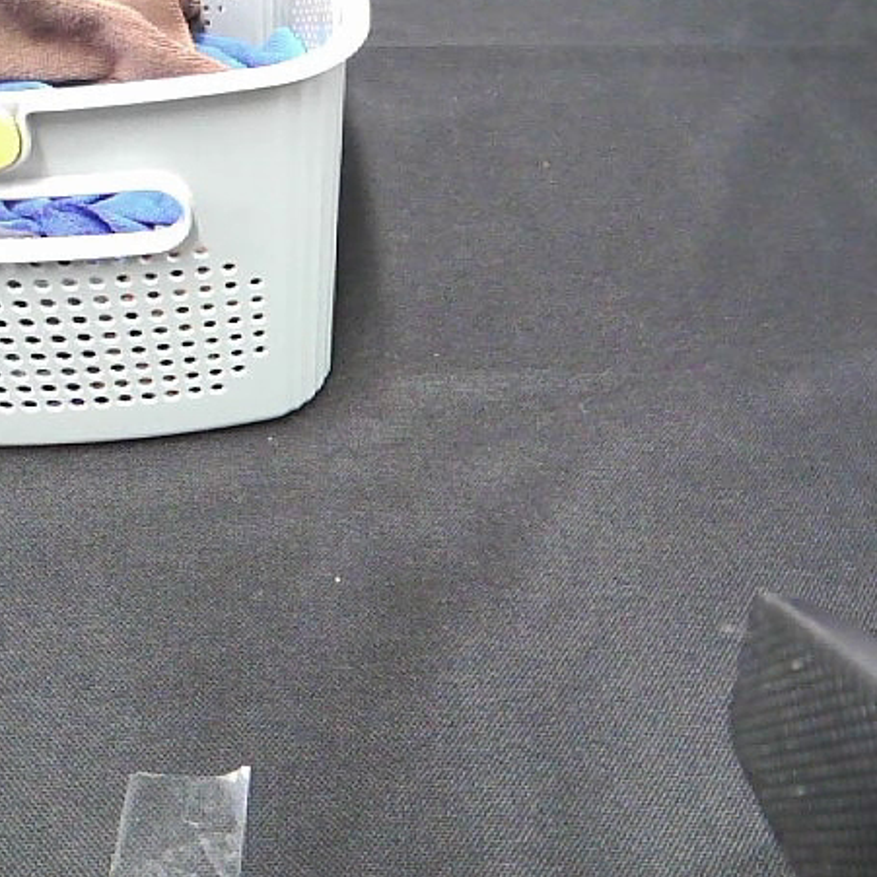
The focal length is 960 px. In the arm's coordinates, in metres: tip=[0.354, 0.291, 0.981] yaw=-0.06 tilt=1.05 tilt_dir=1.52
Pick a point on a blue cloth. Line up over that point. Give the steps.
Blue cloth: at (34, 212)
Where the gripper would land: below the image
Offset right in the image ≈ -0.139 m
Offset up in the image ≈ 0.283 m
Image right, in the arm's axes = (cos(yaw), sin(yaw)) = (cos(-0.06), sin(-0.06)) = (0.998, -0.060)
Image up, in the arm's axes = (-sin(yaw), cos(yaw)) = (0.060, 0.998)
Move = offset right × image right + offset up × image up = -0.139 × (0.998, -0.060) + 0.283 × (0.060, 0.998) = (-0.122, 0.291) m
Target = tip + move = (0.354, 0.291) + (-0.122, 0.291) = (0.232, 0.582) m
Length of the move = √((-0.122)² + 0.291²) = 0.316 m
Lined up before the move (within 0.02 m)? 0.316 ≥ 0.02, so no
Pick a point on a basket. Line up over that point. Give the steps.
Basket: at (74, 323)
Where the gripper would land: below the image
Offset right in the image ≈ -0.108 m
Offset up in the image ≈ 0.215 m
Image right, in the arm's axes = (cos(yaw), sin(yaw)) = (cos(-0.06), sin(-0.06)) = (0.998, -0.060)
Image up, in the arm's axes = (-sin(yaw), cos(yaw)) = (0.060, 0.998)
Move = offset right × image right + offset up × image up = -0.108 × (0.998, -0.060) + 0.215 × (0.060, 0.998) = (-0.095, 0.221) m
Target = tip + move = (0.354, 0.291) + (-0.095, 0.221) = (0.259, 0.512) m
Length of the move = √((-0.095)² + 0.221²) = 0.241 m
Lined up before the move (within 0.02 m)? 0.241 ≥ 0.02, so no
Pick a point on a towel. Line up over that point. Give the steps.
Towel: at (63, 35)
Where the gripper would land: below the image
Offset right in the image ≈ -0.137 m
Offset up in the image ≈ 0.372 m
Image right, in the arm's axes = (cos(yaw), sin(yaw)) = (cos(-0.06), sin(-0.06)) = (0.998, -0.060)
Image up, in the arm's axes = (-sin(yaw), cos(yaw)) = (0.060, 0.998)
Move = offset right × image right + offset up × image up = -0.137 × (0.998, -0.060) + 0.372 × (0.060, 0.998) = (-0.114, 0.379) m
Target = tip + move = (0.354, 0.291) + (-0.114, 0.379) = (0.240, 0.670) m
Length of the move = √((-0.114)² + 0.379²) = 0.396 m
Lined up before the move (within 0.02 m)? 0.396 ≥ 0.02, so no
